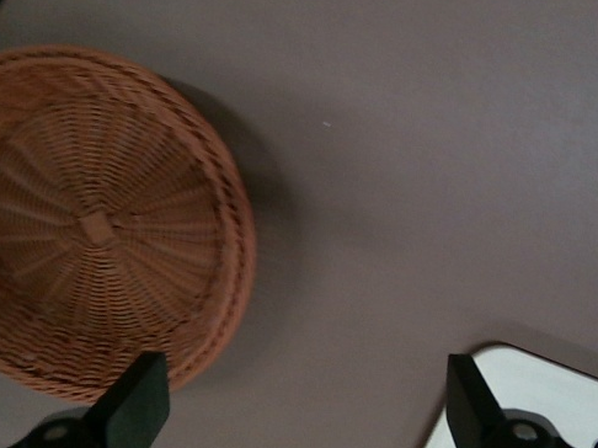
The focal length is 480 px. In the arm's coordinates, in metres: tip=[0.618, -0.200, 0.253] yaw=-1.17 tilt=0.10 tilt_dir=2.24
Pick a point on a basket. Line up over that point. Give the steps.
Basket: pixel (103, 238)
Spot straight below the gripper: (357, 213)
Gap right in the image ≈ -0.221 m
Gap up in the image ≈ -0.021 m
Image right, in the arm's axes = (cos(yaw), sin(yaw)) = (cos(-1.17), sin(-1.17)) = (0.390, -0.921)
Image up, in the arm's axes = (-sin(yaw), cos(yaw)) = (0.921, 0.390)
Move = gap right · image right + gap up · image up = -0.221 · (0.390, -0.921) + (-0.021) · (0.921, 0.390) = (-0.106, 0.195) m
Goal = tip + move = (0.618, -0.200) + (-0.106, 0.195) = (0.512, -0.005) m
Length of the move = √((-0.106)² + 0.195²) = 0.222 m
Lined up before moving (within 0.02 m)? 0.222 ≥ 0.02, so no
